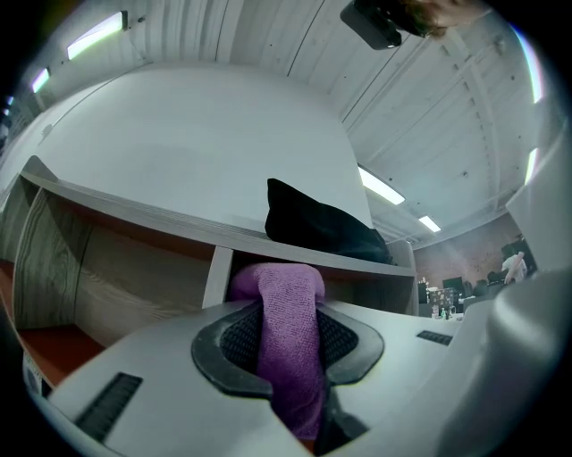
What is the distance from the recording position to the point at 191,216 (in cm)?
20.1

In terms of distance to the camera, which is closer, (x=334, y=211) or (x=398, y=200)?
(x=334, y=211)

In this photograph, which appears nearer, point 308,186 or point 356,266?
point 356,266

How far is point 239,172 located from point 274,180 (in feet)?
0.402

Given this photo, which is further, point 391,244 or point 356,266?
point 391,244

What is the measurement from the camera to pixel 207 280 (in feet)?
0.236

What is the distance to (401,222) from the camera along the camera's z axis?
2831 millimetres

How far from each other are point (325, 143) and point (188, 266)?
55.7 cm

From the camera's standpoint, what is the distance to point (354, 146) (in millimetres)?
1499

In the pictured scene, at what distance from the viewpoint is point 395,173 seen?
171.4 centimetres

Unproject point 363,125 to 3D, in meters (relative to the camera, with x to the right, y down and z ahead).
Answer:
(0.902, -1.206, 1.214)

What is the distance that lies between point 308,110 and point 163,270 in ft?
2.715

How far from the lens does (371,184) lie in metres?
1.479

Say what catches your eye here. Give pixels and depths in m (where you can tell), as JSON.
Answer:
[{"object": "shelf", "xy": [135, 213]}, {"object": "black bag", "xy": [322, 228], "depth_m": 0.174}]

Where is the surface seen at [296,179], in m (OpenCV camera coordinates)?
(0.025, -0.118, 0.315)

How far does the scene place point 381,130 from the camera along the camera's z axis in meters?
1.206

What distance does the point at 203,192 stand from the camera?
0.736 feet
